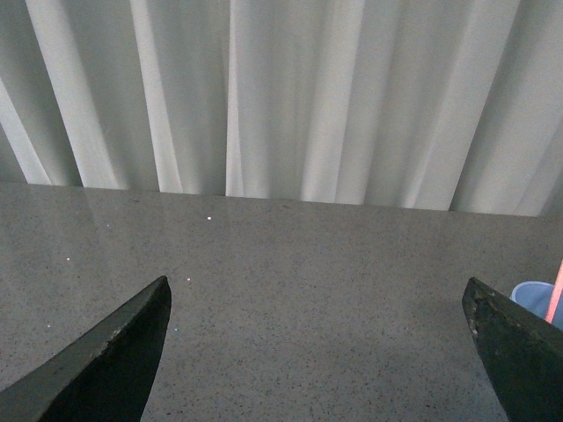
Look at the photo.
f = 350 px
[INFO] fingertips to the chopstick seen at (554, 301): 12.9 inches
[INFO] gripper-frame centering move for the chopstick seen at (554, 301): right by 9.5 inches, then down by 6.1 inches
